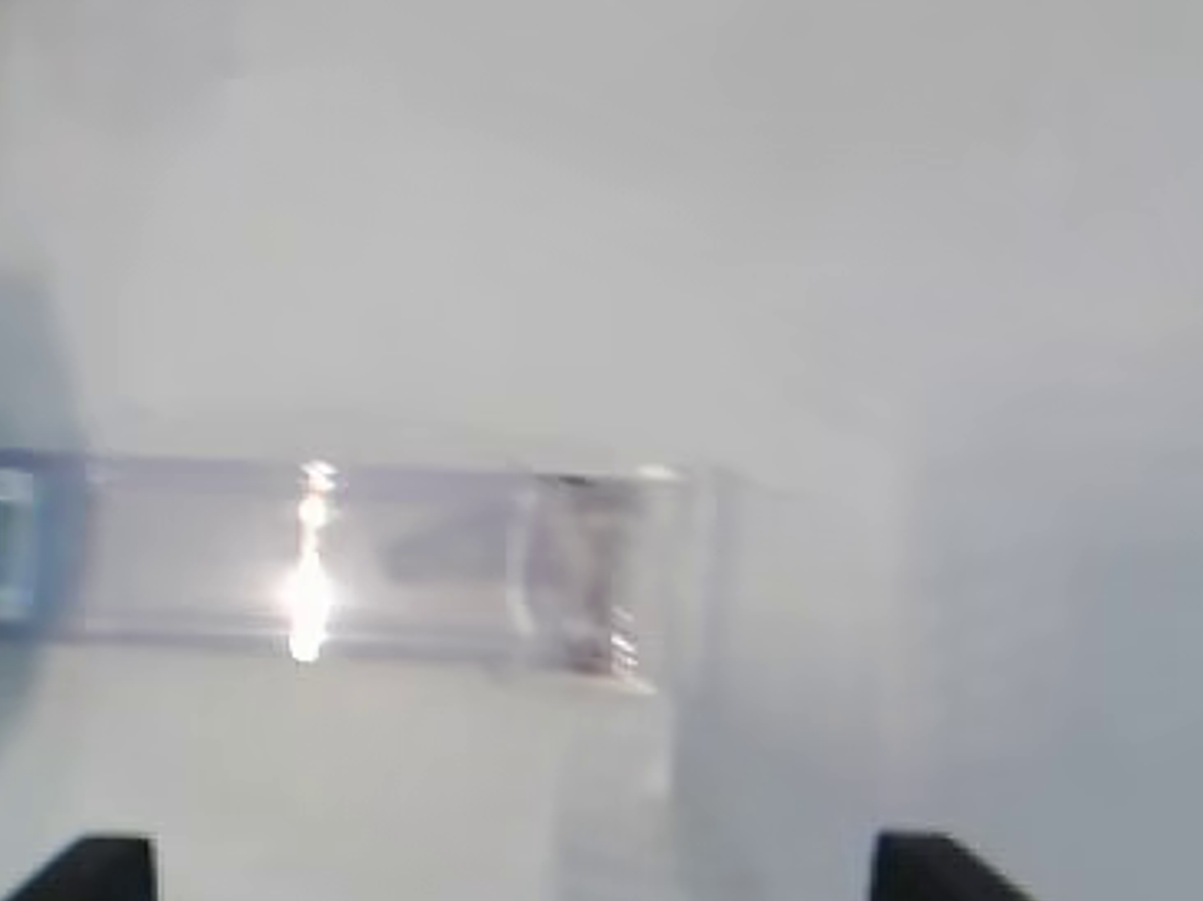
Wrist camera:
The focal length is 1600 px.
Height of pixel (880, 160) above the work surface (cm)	0.0
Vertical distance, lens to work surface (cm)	26.8
